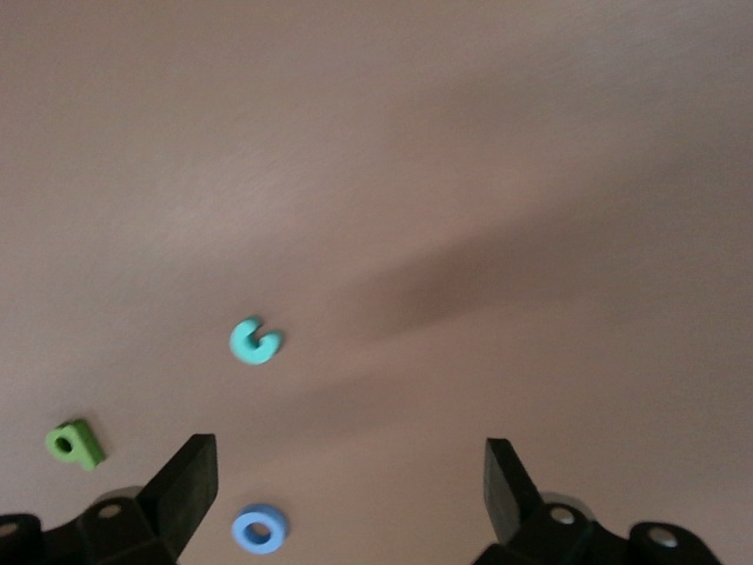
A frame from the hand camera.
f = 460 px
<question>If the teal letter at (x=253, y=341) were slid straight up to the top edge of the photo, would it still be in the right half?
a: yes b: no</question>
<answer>b: no</answer>
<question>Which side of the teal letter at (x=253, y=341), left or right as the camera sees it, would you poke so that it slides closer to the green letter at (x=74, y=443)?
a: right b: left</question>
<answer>a: right</answer>
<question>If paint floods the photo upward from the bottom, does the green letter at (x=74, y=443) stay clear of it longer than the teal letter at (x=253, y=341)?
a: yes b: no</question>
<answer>b: no</answer>
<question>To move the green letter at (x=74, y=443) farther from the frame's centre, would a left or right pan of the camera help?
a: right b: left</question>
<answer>a: right</answer>
